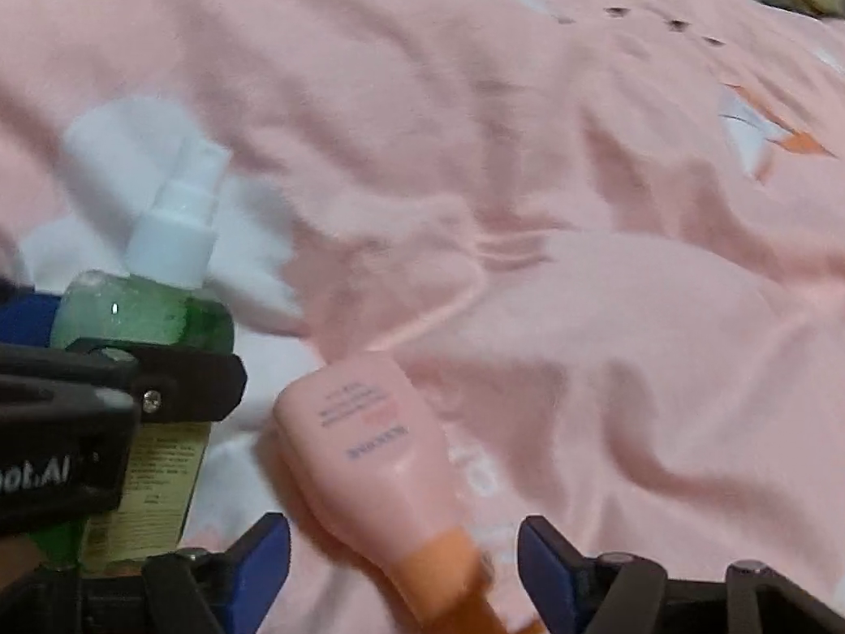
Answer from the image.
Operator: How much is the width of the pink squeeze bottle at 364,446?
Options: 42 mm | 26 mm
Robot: 42 mm
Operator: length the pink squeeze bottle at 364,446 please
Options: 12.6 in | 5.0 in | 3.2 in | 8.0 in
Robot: 3.2 in
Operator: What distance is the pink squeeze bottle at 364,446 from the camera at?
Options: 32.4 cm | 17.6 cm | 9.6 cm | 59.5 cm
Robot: 17.6 cm
